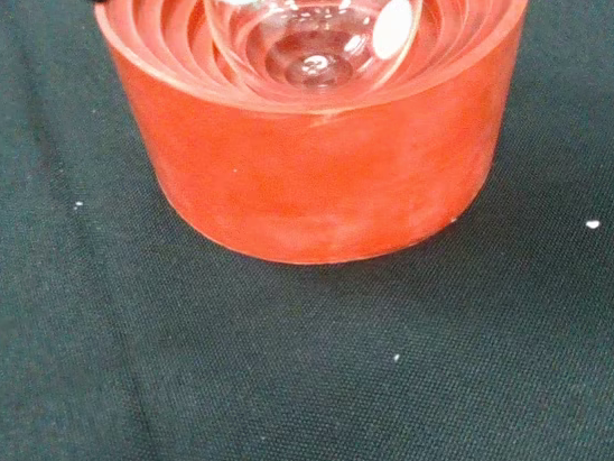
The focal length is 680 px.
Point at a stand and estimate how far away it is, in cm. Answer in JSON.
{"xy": [315, 154], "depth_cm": 13.2}
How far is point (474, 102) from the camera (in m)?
0.139
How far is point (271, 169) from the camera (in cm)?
13.6
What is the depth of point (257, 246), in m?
0.157
